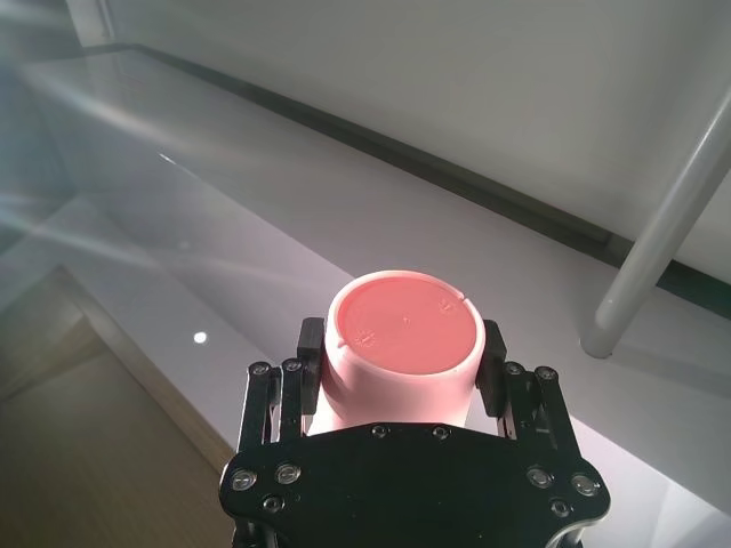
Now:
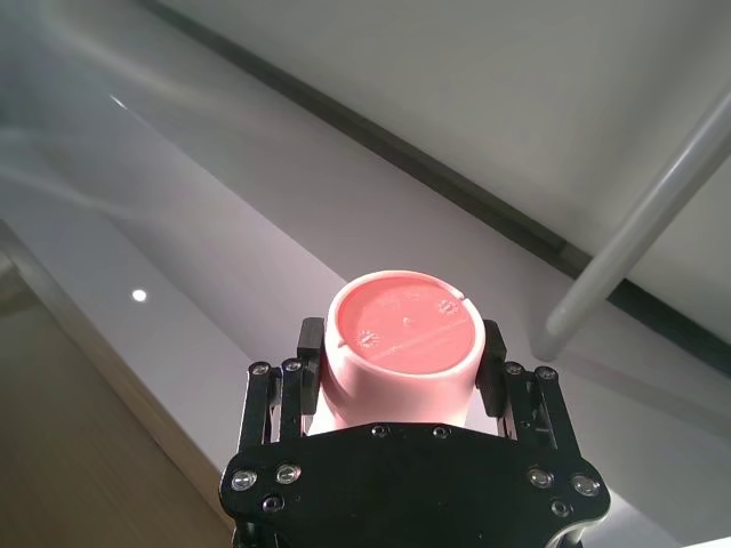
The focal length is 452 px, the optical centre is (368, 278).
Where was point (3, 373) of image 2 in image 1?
[81, 418]
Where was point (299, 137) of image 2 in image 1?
[328, 165]
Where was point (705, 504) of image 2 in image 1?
out of view
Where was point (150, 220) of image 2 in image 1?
[199, 262]
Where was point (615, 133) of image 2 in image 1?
[641, 111]
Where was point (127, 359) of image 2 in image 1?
[188, 396]
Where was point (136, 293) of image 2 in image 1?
[197, 336]
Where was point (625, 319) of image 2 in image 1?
[686, 306]
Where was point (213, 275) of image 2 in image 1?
[259, 307]
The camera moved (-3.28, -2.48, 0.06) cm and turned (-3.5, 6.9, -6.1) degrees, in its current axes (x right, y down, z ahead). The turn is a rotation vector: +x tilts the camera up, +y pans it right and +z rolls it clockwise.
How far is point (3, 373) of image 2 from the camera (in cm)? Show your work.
In image 1: (81, 418)
Lens distortion: small
Without the rotation = (81, 418) rotated by (3.5, -6.9, 6.1) degrees = (-10, 363)
Parallax in x = -10 - 3 = -13 px
Pixels from centre = -10 - 368 = -378 px
Depth = (focal length · move right - pixels from centre · move ahead) / parallax = (452 · (-3.28) - (-378) · 0.06) / (-13) = (-1482.56 - (-22.68)) / (-13) = -1459.88 / (-13) = 112.3 cm
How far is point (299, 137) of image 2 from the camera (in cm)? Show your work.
In image 1: (328, 165)
Lens distortion: small
Without the rotation = (328, 165) rotated by (3.5, -6.9, 6.1) degrees = (285, 126)
Parallax in x = 285 - 299 = -14 px
Pixels from centre = 285 - 368 = -83 px
Depth = (focal length · move right - pixels from centre · move ahead) / parallax = (452 · (-3.28) - (-83) · 0.06) / (-14) = (-1482.56 - (-4.98)) / (-14) = -1477.58 / (-14) = 105.5 cm
